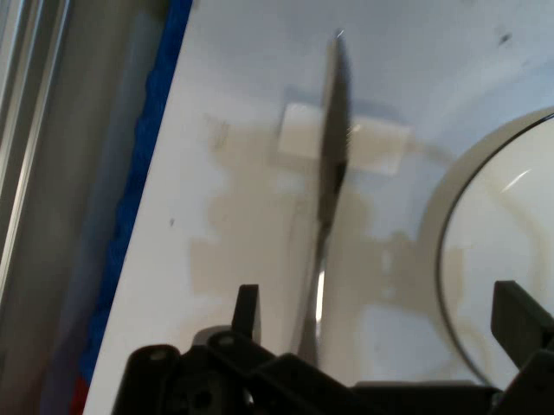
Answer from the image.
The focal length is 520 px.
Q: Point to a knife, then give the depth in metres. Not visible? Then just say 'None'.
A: (331, 174), 0.328 metres
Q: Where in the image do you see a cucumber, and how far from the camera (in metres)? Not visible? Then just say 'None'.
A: None
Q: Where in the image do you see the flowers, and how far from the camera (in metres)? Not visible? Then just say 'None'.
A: None
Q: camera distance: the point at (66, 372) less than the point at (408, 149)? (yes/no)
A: No
